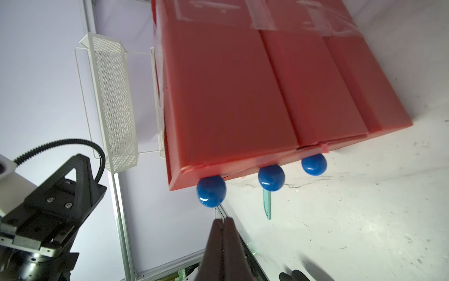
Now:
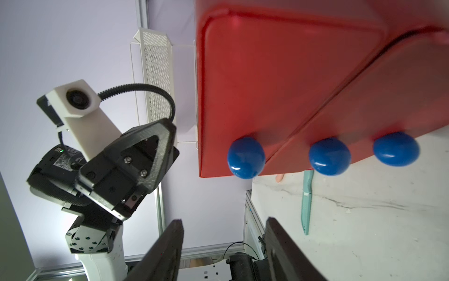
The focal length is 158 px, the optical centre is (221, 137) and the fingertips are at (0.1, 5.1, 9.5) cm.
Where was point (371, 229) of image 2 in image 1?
[313, 200]
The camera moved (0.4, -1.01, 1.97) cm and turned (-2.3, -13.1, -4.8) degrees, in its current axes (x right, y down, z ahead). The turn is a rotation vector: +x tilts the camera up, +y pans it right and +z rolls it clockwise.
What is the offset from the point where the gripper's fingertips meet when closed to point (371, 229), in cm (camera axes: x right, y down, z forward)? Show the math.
In image 1: (313, 200)
Lens distortion: small
With the camera's turn undone = (313, 200) rotated by (2.3, 13.1, 4.8) degrees = (361, 214)
Parallax in y = 214 − 229 = -15 px
Pixels from centre = 214 − 137 = 77 px
Depth = (focal length × move down − pixels from centre × move ahead) / parallax = (158 × (-1.01) − 77 × 1.97) / (-15) = (-159.58 − 151.69) / (-15) = -311.27 / (-15) = 20.8 cm
Right of the camera ≈ 19.8 cm
Down from the camera ≈ 11.4 cm
From the fingertips = (right, down, depth) − fingertips = (19.8, 11.4, 20.8) − (0.1, 5.1, 9.5) = (19.7, 6.3, 11.3) cm
Is that point where the fingertips would close? no
